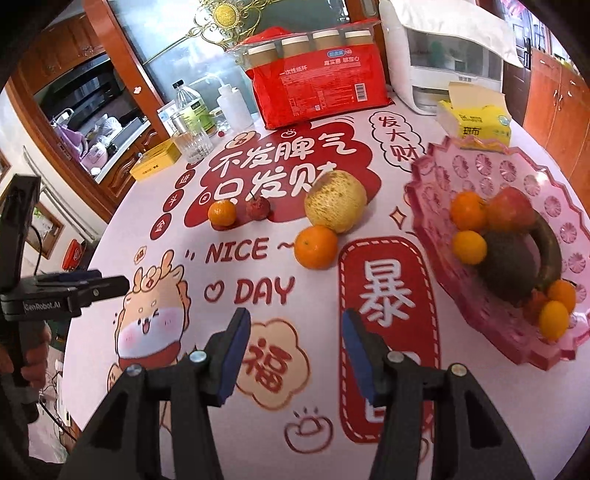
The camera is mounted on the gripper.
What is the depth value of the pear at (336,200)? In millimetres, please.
215 millimetres.
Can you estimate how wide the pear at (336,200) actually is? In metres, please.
0.061 metres.
